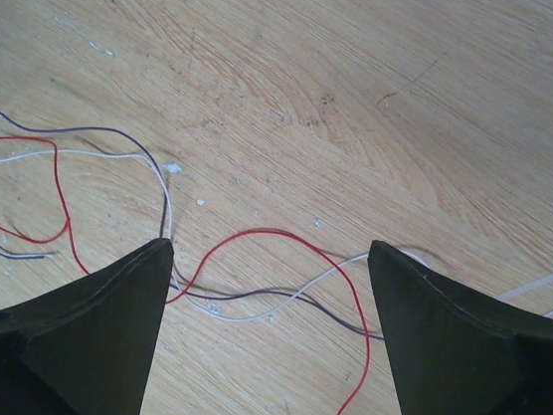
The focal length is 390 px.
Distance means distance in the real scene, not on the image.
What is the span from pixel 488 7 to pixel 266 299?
0.866 ft

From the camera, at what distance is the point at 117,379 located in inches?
3.96

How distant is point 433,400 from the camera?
92mm

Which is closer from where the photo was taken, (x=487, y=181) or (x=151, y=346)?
(x=151, y=346)

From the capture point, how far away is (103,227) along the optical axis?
32.4 centimetres

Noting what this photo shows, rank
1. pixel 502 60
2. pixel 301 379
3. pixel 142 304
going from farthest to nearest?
pixel 301 379
pixel 502 60
pixel 142 304

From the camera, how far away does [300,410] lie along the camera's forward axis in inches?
12.15

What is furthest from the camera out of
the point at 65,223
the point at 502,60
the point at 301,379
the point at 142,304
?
the point at 65,223

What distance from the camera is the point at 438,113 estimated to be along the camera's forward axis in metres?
0.275

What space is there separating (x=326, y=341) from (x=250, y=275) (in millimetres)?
78

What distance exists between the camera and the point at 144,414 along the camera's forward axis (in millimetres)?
331

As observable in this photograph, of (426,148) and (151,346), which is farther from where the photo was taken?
(426,148)

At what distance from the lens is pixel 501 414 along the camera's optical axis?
0.221 feet

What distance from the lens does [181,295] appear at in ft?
1.039

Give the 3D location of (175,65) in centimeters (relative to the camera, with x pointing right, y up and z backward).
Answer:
(-7.9, 11.1, -30.4)

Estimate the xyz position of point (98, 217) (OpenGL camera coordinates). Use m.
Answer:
(-0.147, -0.008, -0.324)

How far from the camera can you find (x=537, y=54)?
0.260 metres

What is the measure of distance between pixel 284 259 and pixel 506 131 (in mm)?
183

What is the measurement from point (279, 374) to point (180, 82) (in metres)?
0.243

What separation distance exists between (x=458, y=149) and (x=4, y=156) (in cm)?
36.7

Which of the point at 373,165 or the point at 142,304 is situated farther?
the point at 373,165

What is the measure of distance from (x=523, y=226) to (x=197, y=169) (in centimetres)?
24.3

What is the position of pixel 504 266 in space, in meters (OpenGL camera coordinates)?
(0.163, -0.042, -0.275)
